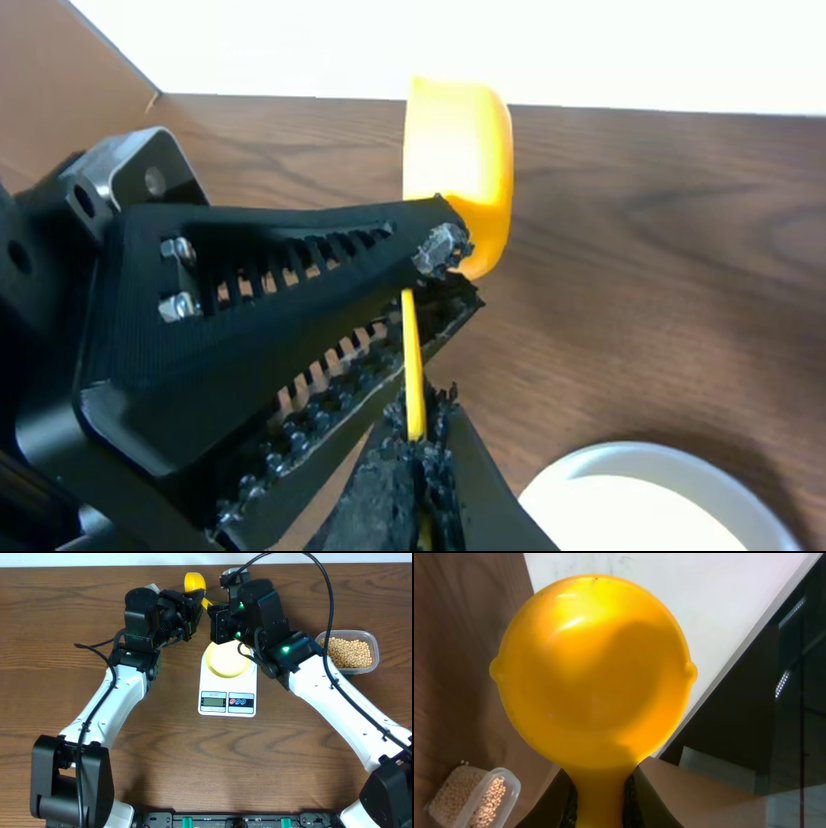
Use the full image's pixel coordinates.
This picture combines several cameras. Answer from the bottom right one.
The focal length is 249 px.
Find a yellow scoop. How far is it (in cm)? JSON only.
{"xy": [595, 667], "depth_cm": 9.3}
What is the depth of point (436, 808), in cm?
36.0
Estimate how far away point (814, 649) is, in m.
2.893
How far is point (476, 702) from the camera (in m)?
0.394
